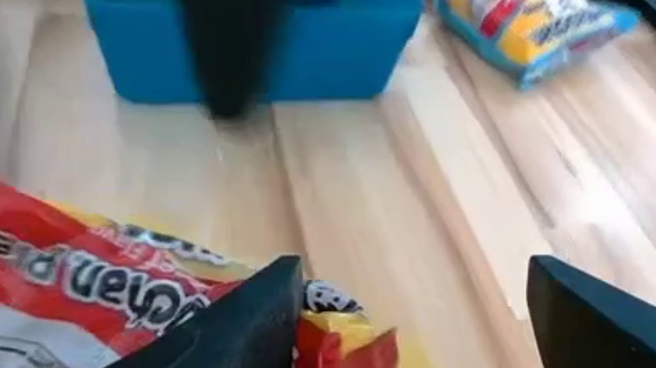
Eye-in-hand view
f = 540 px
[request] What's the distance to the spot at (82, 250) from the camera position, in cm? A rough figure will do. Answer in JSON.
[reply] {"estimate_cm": 12}
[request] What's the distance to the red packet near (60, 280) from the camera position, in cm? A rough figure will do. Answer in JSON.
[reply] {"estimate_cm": 12}
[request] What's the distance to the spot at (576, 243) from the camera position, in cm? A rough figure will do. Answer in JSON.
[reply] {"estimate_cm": 29}
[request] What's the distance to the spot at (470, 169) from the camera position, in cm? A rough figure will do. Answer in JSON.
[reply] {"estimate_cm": 32}
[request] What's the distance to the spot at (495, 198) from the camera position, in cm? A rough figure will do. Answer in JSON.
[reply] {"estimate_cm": 31}
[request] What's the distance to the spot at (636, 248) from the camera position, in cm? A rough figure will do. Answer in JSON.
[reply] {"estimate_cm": 30}
